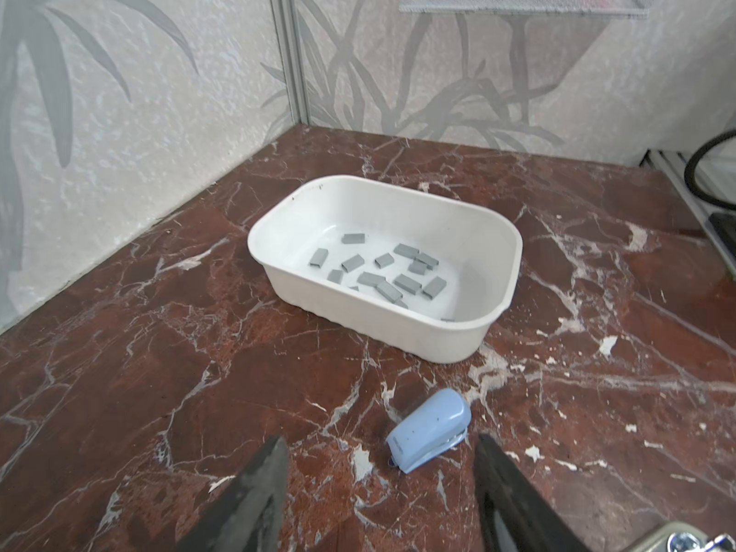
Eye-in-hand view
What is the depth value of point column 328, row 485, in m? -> 0.213
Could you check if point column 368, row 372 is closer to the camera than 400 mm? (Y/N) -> Y
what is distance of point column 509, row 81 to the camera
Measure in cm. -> 57.7
